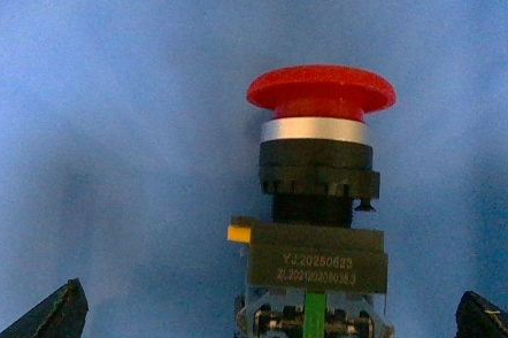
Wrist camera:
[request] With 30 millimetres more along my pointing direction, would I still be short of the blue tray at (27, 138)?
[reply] Yes.
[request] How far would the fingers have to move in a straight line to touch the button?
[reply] Around 15 millimetres, I'd say.
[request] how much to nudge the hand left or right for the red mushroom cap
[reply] 13 millimetres right.
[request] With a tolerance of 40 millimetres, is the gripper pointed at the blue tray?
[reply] No.
